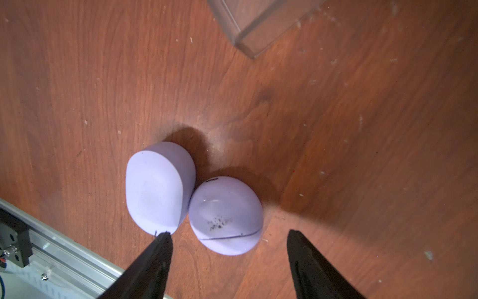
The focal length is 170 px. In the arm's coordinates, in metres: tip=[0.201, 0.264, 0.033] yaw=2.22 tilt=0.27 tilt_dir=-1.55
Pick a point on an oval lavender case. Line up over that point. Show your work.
Oval lavender case: pixel (157, 191)
Going straight down, the gripper lands at: (232, 241)
Error right in the image ≈ -0.046 m
Error up in the image ≈ 0.024 m
Image right, in the arm's axes = (cos(yaw), sin(yaw)) = (cos(2.22), sin(2.22)) = (-0.605, 0.797)
Image up, in the arm's axes = (-sin(yaw), cos(yaw)) = (-0.797, -0.605)
Move = error right × image right + error up × image up = -0.046 × (-0.605, 0.797) + 0.024 × (-0.797, -0.605) = (0.009, -0.051) m
New position = tip + move = (0.201, 0.264) + (0.009, -0.051) = (0.210, 0.213) m
Length of the move = √(0.009² + (-0.051)²) = 0.052 m
Lined up before the move (within 0.02 m)? 0.052 ≥ 0.02, so no
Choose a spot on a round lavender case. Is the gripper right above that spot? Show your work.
Round lavender case: pixel (224, 214)
Going straight down, the gripper lands at: (232, 241)
Error right in the image ≈ -0.006 m
Error up in the image ≈ 0.014 m
Image right, in the arm's axes = (cos(yaw), sin(yaw)) = (cos(2.22), sin(2.22)) = (-0.605, 0.797)
Image up, in the arm's axes = (-sin(yaw), cos(yaw)) = (-0.797, -0.605)
Move = error right × image right + error up × image up = -0.006 × (-0.605, 0.797) + 0.014 × (-0.797, -0.605) = (-0.008, -0.013) m
New position = tip + move = (0.201, 0.264) + (-0.008, -0.013) = (0.193, 0.251) m
Length of the move = √((-0.008)² + (-0.013)²) = 0.015 m
Lined up (within 0.02 m)? 0.015 < 0.02, so yes
